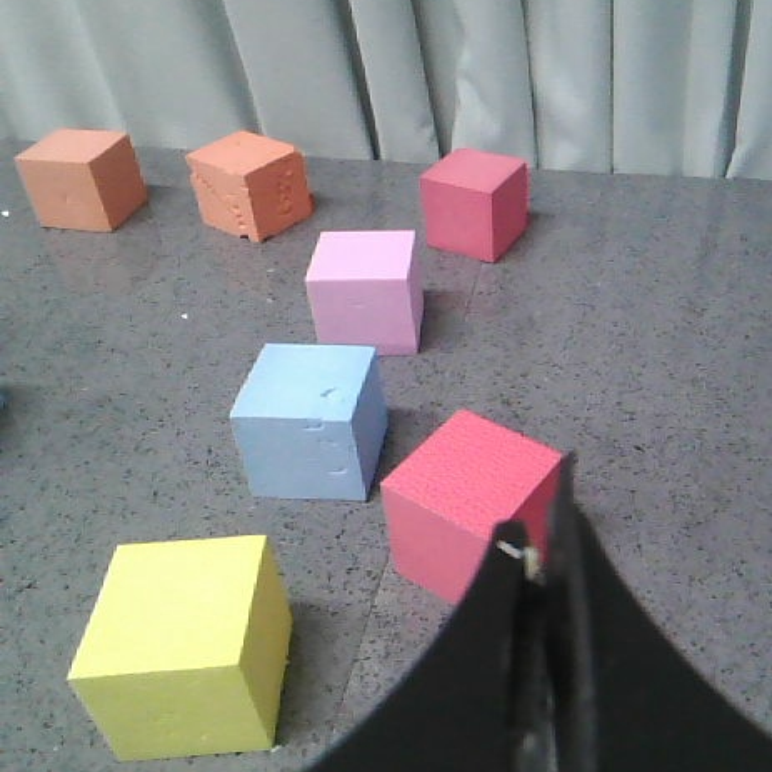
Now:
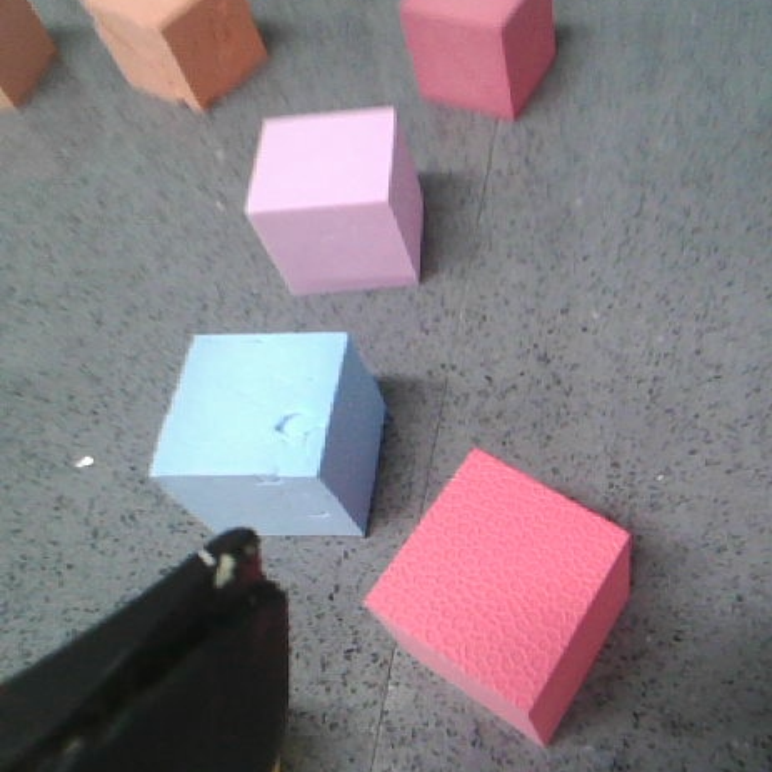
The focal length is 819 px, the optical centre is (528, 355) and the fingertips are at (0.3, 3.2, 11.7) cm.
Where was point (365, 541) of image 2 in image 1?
[366, 504]
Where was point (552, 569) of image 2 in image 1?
[510, 470]
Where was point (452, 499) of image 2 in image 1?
[444, 434]
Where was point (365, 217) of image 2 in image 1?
[388, 292]
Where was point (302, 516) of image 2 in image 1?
[326, 472]
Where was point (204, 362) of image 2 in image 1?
[272, 358]
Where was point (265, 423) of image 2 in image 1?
[314, 392]
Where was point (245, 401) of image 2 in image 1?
[301, 379]
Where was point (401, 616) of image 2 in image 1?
[405, 490]
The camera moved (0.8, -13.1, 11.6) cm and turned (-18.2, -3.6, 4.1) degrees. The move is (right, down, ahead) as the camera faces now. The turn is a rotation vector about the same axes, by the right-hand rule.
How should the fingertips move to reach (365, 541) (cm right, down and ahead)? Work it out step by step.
Same point in image 1: (366, 504)
Lens distortion: small
Corrected for the turn = (366, 504) rotated by (18.2, 3.6, -4.1) degrees = (422, 251)
Parallax in y = 251 - 541 = -290 px
Pixels from centre = 251 - 355 = -104 px
Depth = (focal length * move down - pixels from centre * move ahead) / parallax = (819 * (-13.1) - (-104) * 11.6) / (-290) = (-10728.9 - (-1206.4)) / (-290) = -9522.5 / (-290) = 32.8 cm
Right of the camera = (x - centre x) * depth / focal length = (365 - 528) * 32.8 / 819 = -6.5 cm
Down from the camera = (y - centre y) * depth / focal length = (541 - 355) * 32.8 / 819 = 7.4 cm
From the fingertips = (right, down, depth) - fingertips = (-6.5, 7.4, 32.8) - (0.3, 3.2, 11.7) = (-6.8, 4.2, 21.1) cm
Would the fingertips close on that exact spot? no
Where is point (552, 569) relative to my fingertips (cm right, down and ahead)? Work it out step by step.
Same point in image 1: (510, 470)
Lens distortion: small
Corrected for the turn = (510, 470) rotated by (18.2, 3.6, -4.1) degrees = (561, 207)
Parallax in y = 207 - 569 = -362 px
Pixels from centre = 207 - 355 = -148 px
Depth = (focal length * move down - pixels from centre * move ahead) / parallax = (819 * (-13.1) - (-148) * 11.6) / (-362) = (-10728.9 - (-1716.8)) / (-362) = -9012.1 / (-362) = 24.9 cm
Right of the camera = (x - centre x) * depth / focal length = (552 - 528) * 24.9 / 819 = 0.7 cm
Down from the camera = (y - centre y) * depth / focal length = (569 - 355) * 24.9 / 819 = 6.5 cm
From the fingertips = (right, down, depth) - fingertips = (0.7, 6.5, 24.9) - (0.3, 3.2, 11.7) = (0.4, 3.3, 13.2) cm
Would the fingertips close on that exact spot? no
